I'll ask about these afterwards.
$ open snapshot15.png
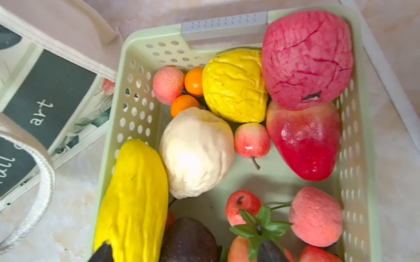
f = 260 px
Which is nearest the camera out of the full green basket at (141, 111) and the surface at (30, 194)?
full green basket at (141, 111)

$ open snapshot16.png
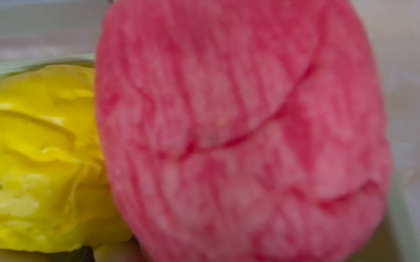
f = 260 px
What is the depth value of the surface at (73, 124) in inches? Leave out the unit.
3.2

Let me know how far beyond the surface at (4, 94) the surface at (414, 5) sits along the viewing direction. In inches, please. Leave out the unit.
4.0

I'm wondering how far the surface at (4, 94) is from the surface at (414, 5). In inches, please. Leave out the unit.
9.3

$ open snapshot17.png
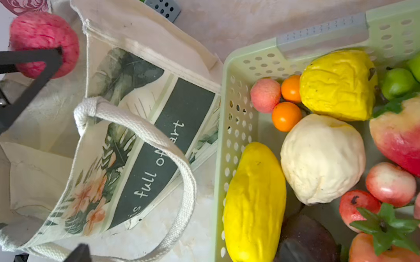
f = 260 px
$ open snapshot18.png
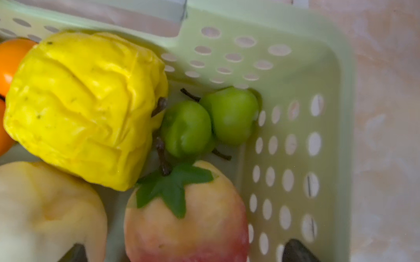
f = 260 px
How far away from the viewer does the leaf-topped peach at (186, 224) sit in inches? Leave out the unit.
4.5

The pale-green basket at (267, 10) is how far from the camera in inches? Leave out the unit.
3.8

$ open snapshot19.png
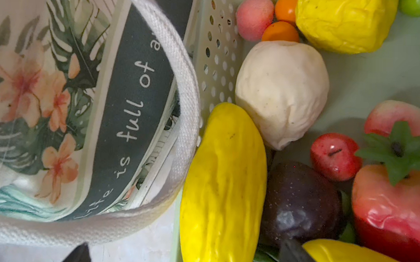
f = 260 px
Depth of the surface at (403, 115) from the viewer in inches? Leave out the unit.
7.3

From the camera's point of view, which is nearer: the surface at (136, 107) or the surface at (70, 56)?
surface at (70, 56)

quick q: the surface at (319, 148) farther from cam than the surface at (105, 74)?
Yes.

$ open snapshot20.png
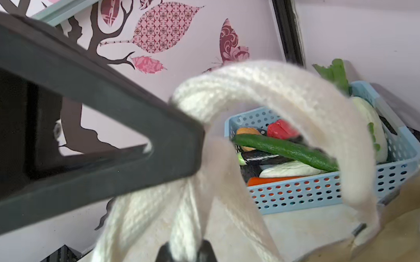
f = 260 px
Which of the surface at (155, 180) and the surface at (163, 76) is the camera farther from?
surface at (163, 76)

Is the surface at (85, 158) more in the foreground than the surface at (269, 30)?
Yes.

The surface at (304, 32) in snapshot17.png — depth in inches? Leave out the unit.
10.4

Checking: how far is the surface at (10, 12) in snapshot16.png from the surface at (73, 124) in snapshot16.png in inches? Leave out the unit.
1.4

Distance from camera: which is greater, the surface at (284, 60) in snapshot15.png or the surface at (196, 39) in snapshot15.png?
surface at (196, 39) in snapshot15.png

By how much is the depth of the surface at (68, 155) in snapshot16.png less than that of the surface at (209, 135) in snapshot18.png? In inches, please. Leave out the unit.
2.7

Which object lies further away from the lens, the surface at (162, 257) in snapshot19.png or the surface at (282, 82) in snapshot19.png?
surface at (162, 257) in snapshot19.png

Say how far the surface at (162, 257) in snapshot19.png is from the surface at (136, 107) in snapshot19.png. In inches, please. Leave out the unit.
6.7

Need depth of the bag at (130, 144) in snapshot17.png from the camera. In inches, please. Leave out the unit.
11.3

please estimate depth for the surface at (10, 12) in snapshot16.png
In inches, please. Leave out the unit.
2.8

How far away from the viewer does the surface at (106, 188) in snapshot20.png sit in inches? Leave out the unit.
3.1

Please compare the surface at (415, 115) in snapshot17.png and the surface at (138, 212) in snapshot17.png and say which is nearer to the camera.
surface at (415, 115) in snapshot17.png

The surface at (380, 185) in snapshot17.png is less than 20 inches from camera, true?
Yes.

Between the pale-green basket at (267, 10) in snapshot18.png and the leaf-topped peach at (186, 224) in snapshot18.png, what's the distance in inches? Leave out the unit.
3.4

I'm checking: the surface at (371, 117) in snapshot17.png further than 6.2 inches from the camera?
Yes.

